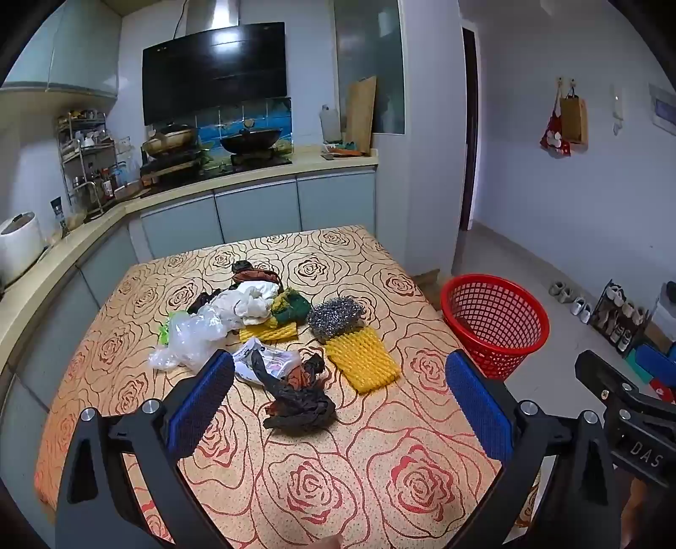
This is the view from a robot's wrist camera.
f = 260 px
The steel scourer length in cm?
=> 7.3
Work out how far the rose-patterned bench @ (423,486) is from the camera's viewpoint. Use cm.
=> 17.0
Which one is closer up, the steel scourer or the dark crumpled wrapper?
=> dark crumpled wrapper
